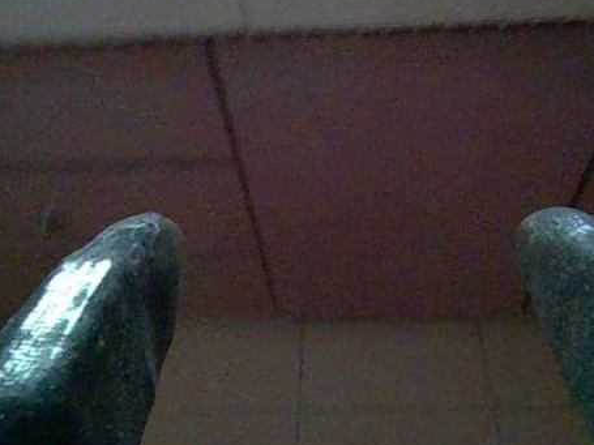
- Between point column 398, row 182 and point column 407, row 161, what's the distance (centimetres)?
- 3.6cm.
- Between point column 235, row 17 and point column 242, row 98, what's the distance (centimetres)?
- 12.1cm.
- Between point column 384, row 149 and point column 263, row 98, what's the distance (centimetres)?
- 12.8cm.
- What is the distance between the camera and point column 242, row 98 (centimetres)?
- 47.8cm.
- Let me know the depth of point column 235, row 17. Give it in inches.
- 14.2in.
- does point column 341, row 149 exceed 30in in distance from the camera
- No.
